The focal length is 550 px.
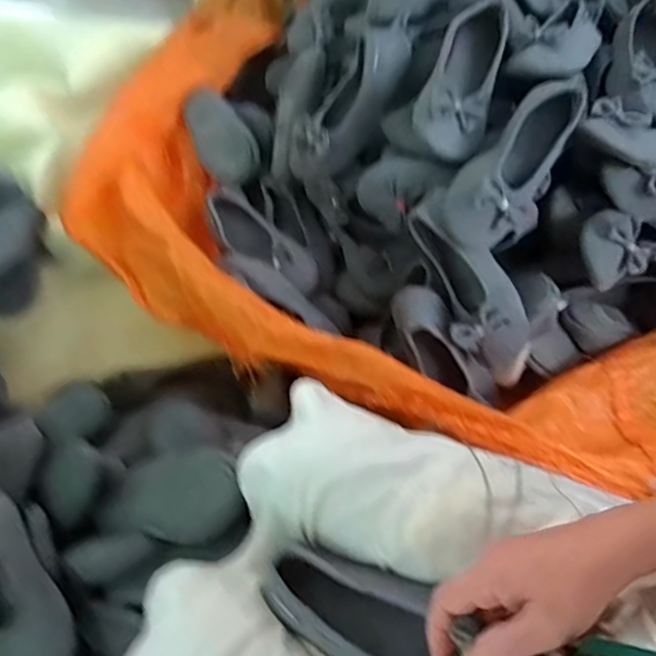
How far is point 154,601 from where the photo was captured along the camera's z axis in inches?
18.48

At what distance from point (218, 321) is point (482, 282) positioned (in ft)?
1.131

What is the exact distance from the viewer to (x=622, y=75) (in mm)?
756

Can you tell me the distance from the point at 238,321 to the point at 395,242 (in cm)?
26.9

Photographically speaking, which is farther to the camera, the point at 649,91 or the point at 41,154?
the point at 41,154

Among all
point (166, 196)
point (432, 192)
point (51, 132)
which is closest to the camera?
point (432, 192)

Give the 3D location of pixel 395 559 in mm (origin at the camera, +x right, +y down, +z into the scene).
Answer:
(54, 184, 450)

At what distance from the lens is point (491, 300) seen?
666 millimetres

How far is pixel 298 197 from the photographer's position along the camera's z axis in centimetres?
90.5

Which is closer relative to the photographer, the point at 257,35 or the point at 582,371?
the point at 582,371

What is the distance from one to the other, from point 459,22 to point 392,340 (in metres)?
0.432

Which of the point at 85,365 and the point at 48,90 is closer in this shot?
the point at 85,365

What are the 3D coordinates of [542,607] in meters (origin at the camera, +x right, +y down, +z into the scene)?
(0.133, 0.172, 0.347)

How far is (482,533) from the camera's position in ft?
1.439

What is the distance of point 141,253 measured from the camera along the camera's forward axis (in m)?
0.838

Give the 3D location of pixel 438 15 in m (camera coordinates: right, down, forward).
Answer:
(0.175, -0.493, 0.844)

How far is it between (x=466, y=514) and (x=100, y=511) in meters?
0.481

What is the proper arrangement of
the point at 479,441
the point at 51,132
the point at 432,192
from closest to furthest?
1. the point at 479,441
2. the point at 432,192
3. the point at 51,132

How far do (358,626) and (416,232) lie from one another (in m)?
0.452

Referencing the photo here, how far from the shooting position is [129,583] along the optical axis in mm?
656

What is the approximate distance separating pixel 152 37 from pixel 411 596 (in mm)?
1237

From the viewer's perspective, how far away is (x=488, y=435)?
0.589 metres

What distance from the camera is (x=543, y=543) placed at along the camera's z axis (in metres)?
0.358
